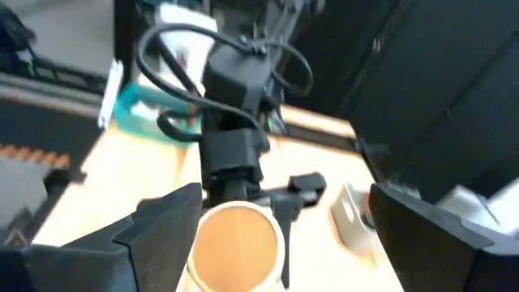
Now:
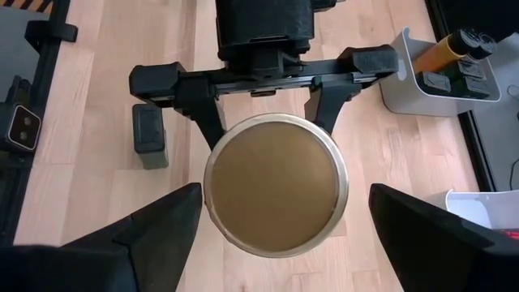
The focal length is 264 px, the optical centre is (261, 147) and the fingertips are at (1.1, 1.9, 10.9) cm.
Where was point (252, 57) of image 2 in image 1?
[225, 186]
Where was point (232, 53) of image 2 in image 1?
[211, 181]
